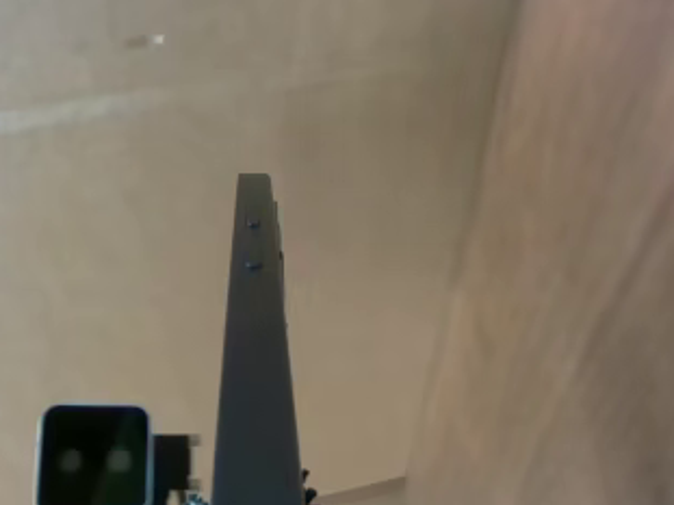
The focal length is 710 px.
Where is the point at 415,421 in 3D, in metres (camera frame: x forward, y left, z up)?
(0.842, -0.091, -0.202)

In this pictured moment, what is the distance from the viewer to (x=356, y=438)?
2.725 feet

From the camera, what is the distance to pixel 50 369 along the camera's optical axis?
1.908 ft

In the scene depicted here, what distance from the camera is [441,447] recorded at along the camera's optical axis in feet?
2.593

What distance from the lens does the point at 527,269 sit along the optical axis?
508mm

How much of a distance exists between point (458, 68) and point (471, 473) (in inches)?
16.26

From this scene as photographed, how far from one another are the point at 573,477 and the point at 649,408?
0.412 ft

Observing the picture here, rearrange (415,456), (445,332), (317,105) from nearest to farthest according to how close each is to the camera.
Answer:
(317,105), (445,332), (415,456)

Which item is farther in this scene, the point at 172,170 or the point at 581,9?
the point at 172,170

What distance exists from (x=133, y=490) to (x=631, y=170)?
291mm

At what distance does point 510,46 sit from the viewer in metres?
0.471

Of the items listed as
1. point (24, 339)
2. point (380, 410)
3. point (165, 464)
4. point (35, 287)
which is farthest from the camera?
point (380, 410)

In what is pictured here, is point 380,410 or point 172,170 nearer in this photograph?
point 172,170

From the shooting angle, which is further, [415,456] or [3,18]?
[415,456]

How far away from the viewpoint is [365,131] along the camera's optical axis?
1.618 ft

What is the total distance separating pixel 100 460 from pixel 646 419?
30.4 centimetres

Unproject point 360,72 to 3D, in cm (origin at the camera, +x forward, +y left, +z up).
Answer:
(45.8, -1.4, 11.5)

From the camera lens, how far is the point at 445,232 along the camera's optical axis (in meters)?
0.598

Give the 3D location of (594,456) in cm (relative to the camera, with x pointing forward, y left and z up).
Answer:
(47.1, -16.8, -13.4)

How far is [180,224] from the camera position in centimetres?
50.6

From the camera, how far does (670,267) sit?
0.363 metres

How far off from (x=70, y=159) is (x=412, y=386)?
0.470 metres

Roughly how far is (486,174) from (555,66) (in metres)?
0.124
